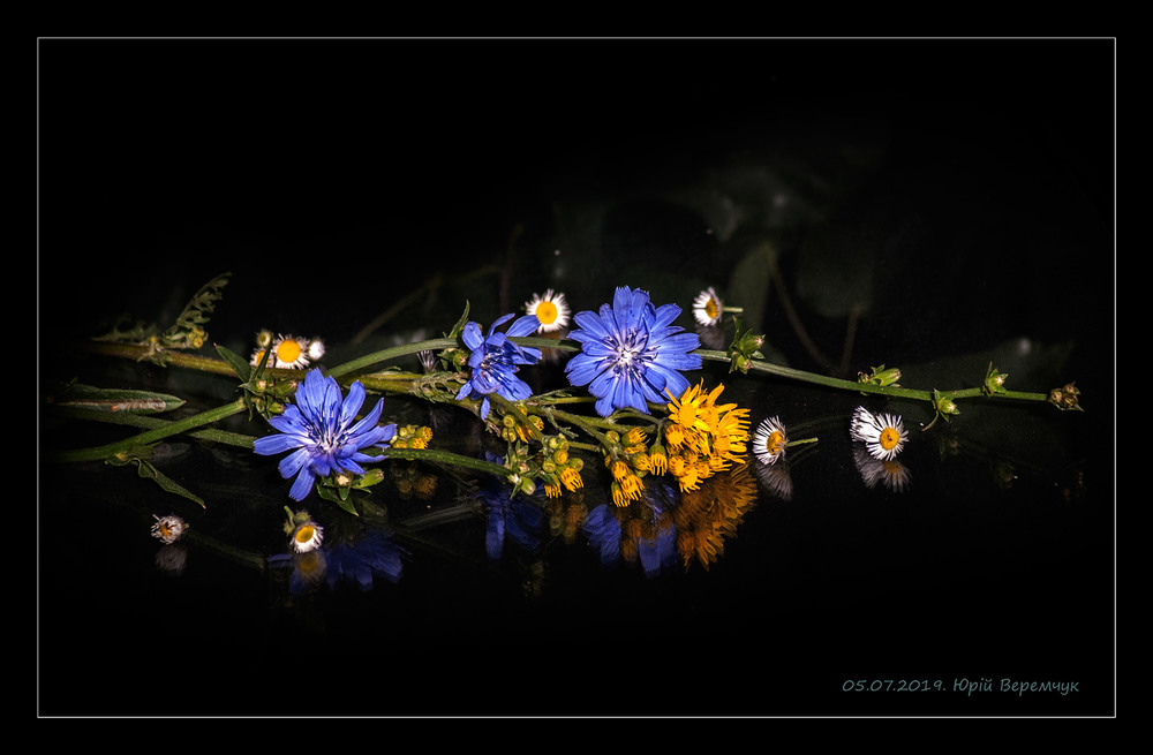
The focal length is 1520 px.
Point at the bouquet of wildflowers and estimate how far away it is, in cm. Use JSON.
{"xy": [536, 435], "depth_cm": 39.1}
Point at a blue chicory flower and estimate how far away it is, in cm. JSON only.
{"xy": [324, 432], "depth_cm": 37.5}
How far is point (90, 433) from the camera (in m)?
0.44
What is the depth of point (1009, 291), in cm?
52.5
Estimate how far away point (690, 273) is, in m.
0.53
